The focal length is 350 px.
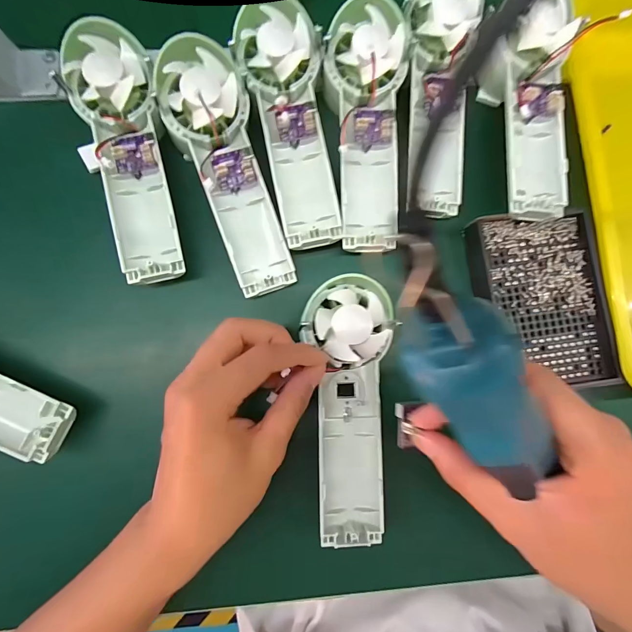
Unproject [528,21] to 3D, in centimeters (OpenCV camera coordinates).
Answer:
(15.6, -21.7, 25.6)

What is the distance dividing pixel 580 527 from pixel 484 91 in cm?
31.8

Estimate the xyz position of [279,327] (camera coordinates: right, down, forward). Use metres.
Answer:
(-0.024, 0.007, 0.228)

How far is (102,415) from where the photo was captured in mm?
510

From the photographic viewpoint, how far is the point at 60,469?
451 millimetres

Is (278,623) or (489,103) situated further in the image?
(278,623)

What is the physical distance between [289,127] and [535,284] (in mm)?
224

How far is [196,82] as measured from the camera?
23.2 centimetres

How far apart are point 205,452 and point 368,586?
0.18 metres

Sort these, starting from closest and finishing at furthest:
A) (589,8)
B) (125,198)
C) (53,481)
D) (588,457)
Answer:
(588,457)
(125,198)
(589,8)
(53,481)

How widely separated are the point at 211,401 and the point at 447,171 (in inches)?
9.62

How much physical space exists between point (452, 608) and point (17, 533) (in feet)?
1.55

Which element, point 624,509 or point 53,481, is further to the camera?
point 53,481

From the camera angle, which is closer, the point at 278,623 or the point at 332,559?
the point at 332,559

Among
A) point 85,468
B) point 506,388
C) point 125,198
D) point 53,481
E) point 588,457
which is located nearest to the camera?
point 506,388

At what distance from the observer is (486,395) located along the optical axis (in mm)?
108

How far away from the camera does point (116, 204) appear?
24.6 centimetres

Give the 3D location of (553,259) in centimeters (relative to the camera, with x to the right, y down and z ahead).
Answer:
(18.7, -4.5, 27.6)

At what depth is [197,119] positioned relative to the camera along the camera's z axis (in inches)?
9.56

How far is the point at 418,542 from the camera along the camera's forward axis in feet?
0.87

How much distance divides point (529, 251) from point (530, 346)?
0.07 metres

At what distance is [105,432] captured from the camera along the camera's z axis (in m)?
0.52

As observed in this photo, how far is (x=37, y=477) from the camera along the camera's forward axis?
1.364ft
